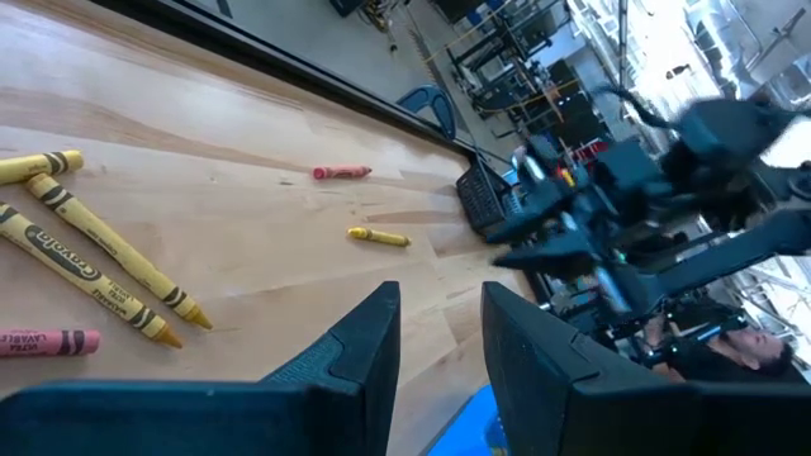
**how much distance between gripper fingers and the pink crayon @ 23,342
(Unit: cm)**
14.3

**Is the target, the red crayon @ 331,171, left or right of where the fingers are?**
left

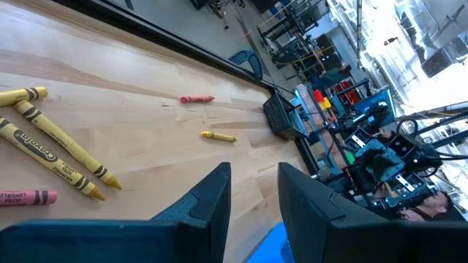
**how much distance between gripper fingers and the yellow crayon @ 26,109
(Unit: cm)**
17.0

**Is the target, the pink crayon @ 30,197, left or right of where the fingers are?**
left

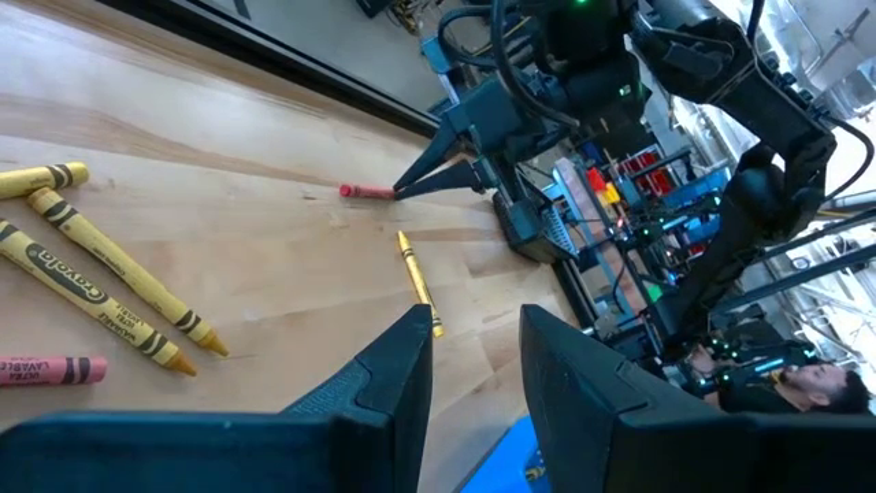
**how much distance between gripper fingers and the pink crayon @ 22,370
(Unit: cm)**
14.3

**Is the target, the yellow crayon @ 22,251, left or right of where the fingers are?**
left

